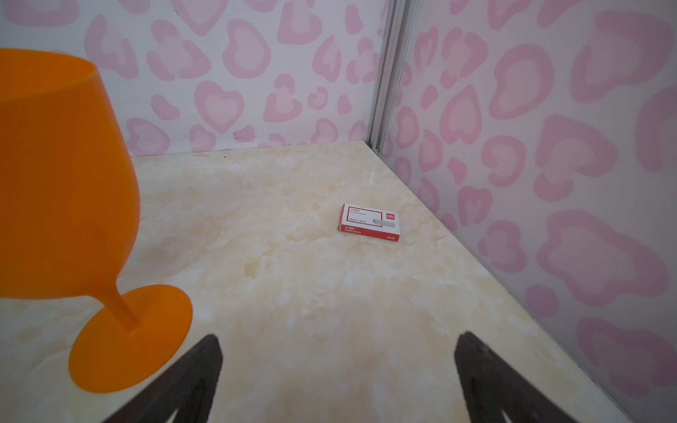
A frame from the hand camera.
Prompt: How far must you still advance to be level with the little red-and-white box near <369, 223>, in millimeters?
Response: About 183 mm along the axis.

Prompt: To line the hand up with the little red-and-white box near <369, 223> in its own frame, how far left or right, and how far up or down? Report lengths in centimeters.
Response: You'd move 4.2 cm right and 4.9 cm down.

